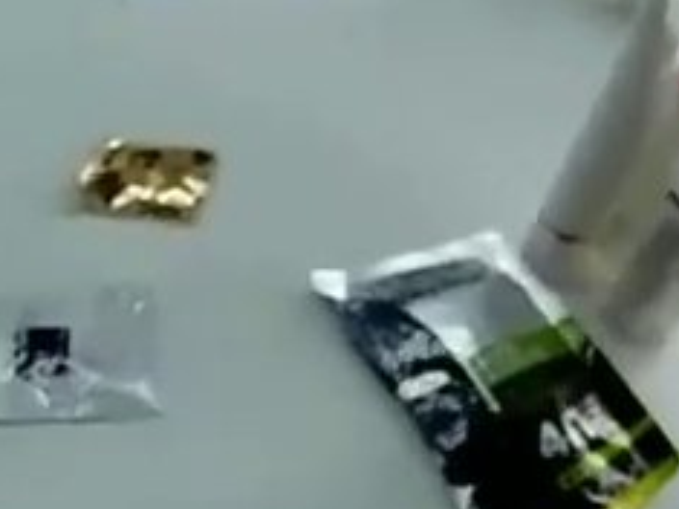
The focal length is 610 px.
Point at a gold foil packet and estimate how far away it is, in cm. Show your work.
Pixel: (134, 180)
Endpoints: (82, 174), (209, 186)
Size in pixels = √((209 − 82)² + (186 − 174)²) = 128 px
True size ≈ 6.6 cm
Distance = focal length × true size ÷ size in pixels = 610 × 6.6 ÷ 128 = 31.5 cm
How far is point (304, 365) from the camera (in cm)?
24.0
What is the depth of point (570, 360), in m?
0.26
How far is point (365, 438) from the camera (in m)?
0.22
